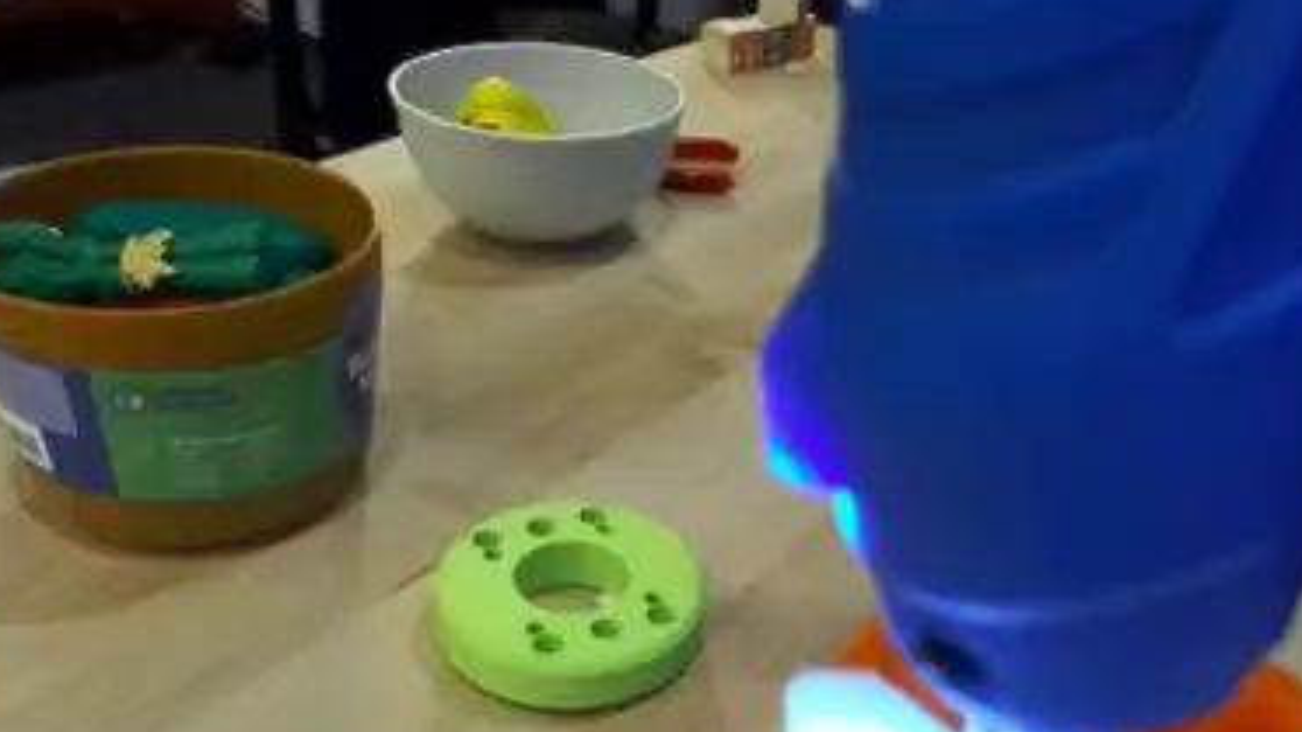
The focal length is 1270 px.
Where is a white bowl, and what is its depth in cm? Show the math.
Pixel: (561, 187)
Opposite edges: (404, 141), (673, 141)
Size in pixels = 673 − 404 = 269 px
True size ≈ 13.2 cm
Depth = focal length × true size ÷ size in pixels = 1270 × 13.2 ÷ 269 = 62.3 cm
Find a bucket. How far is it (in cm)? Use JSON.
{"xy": [180, 408], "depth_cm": 40.0}
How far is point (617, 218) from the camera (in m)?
0.663
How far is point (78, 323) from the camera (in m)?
0.378
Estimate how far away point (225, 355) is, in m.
0.395
